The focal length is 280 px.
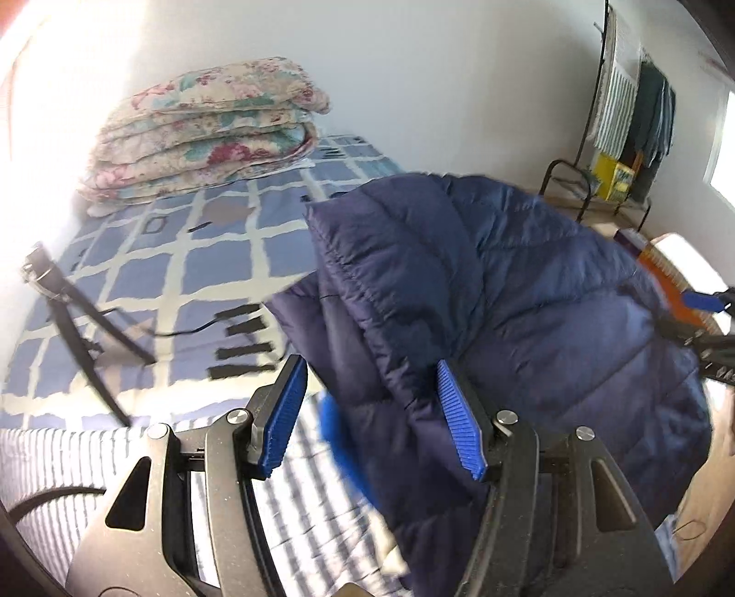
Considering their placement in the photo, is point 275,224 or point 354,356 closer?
point 354,356

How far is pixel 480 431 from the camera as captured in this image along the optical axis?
71 mm

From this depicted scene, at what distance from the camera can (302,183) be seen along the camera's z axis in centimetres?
62.3

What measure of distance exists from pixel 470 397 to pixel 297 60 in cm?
119.9

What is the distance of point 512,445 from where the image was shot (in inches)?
2.47

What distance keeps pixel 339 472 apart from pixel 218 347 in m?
0.192

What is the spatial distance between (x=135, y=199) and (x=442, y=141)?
123.8 centimetres

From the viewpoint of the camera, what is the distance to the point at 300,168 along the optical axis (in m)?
0.698

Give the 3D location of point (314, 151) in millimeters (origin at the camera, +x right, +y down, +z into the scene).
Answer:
(-167, -447, 822)

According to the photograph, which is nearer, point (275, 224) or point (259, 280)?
point (259, 280)

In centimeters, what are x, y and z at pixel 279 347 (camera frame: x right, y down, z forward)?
(-9.5, 6.1, 29.6)

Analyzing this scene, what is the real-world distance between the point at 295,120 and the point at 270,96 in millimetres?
96

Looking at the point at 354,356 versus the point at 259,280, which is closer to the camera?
the point at 354,356

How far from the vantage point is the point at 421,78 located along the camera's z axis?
94.5 cm

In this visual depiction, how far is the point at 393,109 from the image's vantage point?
1.029m

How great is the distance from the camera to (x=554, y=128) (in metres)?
1.164

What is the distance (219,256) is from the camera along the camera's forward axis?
40.6 cm

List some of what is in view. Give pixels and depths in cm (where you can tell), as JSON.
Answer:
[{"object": "striped sheet", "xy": [298, 505], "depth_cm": 17.7}, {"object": "blue checked cover", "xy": [184, 275], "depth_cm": 36.7}, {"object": "dark navy quilted jacket", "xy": [528, 284]}, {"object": "black tripod", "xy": [68, 325]}]
